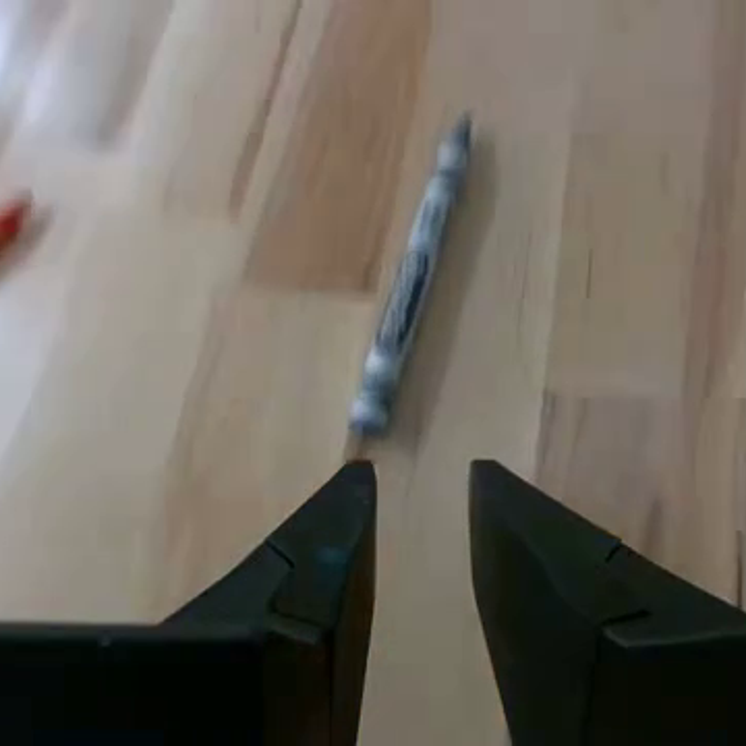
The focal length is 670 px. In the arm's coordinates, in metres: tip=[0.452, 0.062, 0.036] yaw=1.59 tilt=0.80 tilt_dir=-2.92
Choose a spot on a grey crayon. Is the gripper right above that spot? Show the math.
Grey crayon: pixel (407, 284)
Going straight down, the gripper lands at: (455, 544)
Offset right in the image ≈ -0.008 m
Offset up in the image ≈ 0.063 m
Image right, in the arm's axes = (cos(yaw), sin(yaw)) = (cos(1.59), sin(1.59)) = (-0.019, 1.000)
Image up, in the arm's axes = (-sin(yaw), cos(yaw)) = (-1.000, -0.019)
Move = offset right × image right + offset up × image up = -0.008 × (-0.019, 1.000) + 0.063 × (-1.000, -0.019) = (-0.063, -0.009) m
New position = tip + move = (0.452, 0.062) + (-0.063, -0.009) = (0.389, 0.053) m
Distance to move = √((-0.063)² + (-0.009)²) = 0.064 m
Lined up (within 0.02 m)? 0.064 ≥ 0.02, so no
